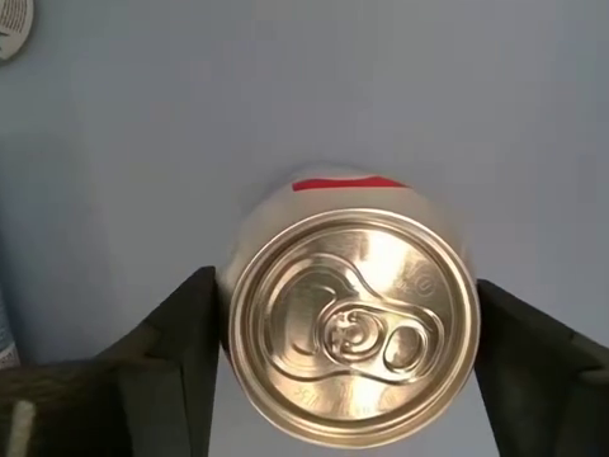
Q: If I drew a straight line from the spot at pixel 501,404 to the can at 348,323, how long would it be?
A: 4 cm
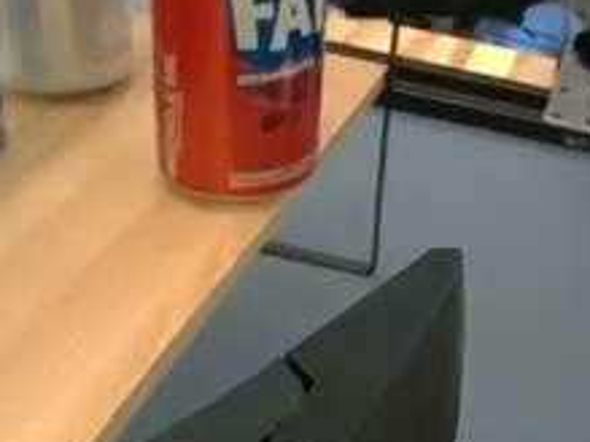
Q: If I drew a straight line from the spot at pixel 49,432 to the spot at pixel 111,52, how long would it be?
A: 22 cm
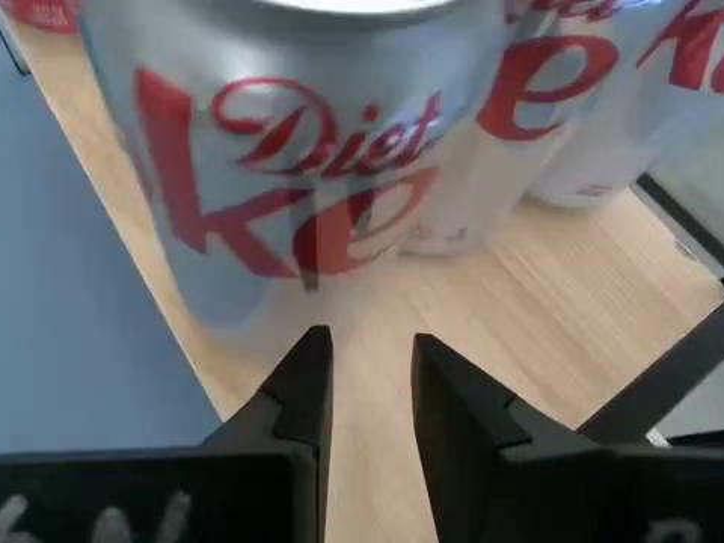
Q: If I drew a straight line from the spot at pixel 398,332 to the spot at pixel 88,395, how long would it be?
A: 21 cm
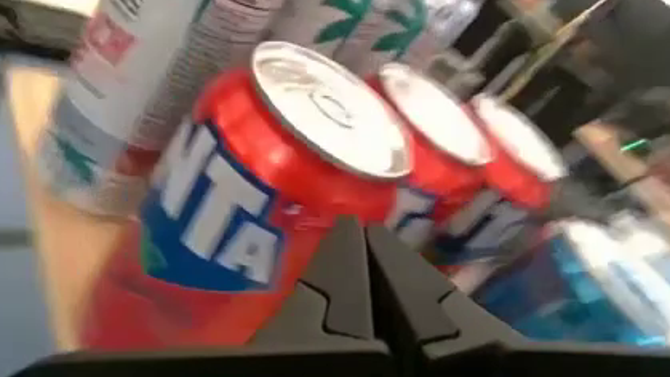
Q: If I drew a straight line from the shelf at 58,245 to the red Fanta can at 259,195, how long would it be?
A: 12 cm
